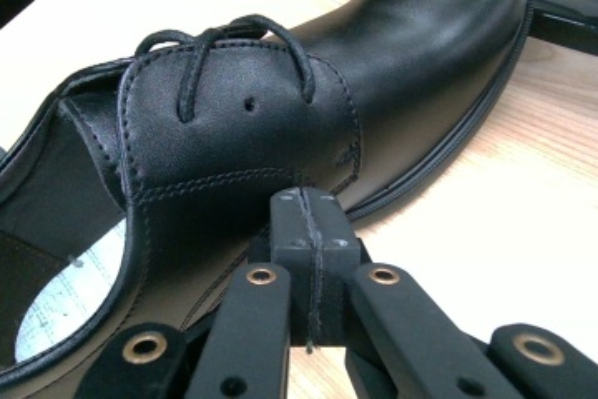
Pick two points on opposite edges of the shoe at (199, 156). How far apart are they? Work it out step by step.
Physical span ≈ 5.6 cm
Edge pixels: (137, 51), (248, 240)
Apparent span = √((248 − 137)² + (240 − 51)²) = 219 px
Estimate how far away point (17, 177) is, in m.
0.126
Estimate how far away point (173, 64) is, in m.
0.094
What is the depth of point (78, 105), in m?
0.097
